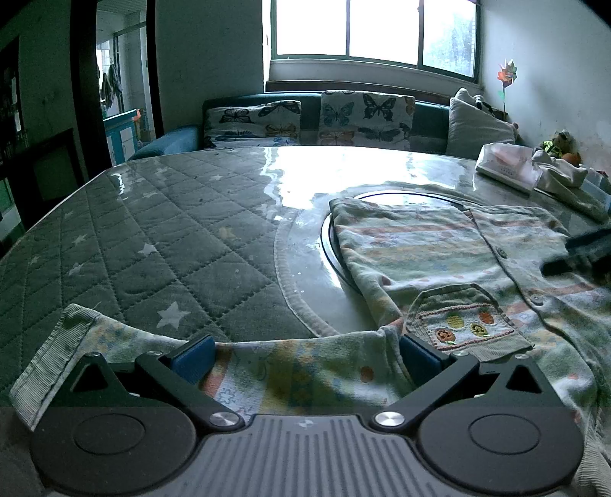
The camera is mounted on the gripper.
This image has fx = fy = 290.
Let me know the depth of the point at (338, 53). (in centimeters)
204.1 cm
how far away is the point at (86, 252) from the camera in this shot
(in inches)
9.4 in
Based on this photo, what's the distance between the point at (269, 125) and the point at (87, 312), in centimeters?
167.2 cm
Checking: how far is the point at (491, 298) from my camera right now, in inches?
7.3 in
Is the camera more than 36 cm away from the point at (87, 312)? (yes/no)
no
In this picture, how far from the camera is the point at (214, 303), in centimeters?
18.8 cm
